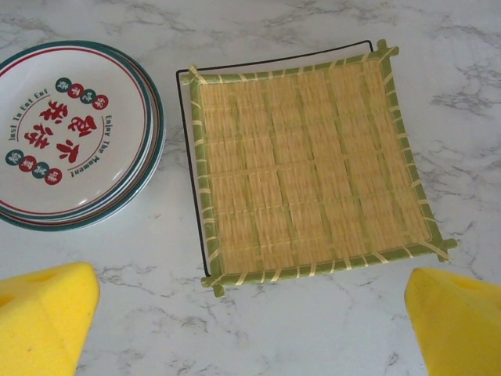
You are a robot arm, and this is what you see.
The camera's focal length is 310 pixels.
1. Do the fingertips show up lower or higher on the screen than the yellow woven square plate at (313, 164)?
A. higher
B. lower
B.
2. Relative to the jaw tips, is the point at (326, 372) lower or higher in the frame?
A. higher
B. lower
B.
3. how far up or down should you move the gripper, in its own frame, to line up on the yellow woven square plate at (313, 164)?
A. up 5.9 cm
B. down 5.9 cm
B.
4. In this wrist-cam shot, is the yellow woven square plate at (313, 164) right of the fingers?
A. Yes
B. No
A.
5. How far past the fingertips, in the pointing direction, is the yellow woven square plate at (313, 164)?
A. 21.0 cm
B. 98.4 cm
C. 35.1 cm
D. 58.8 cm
A.
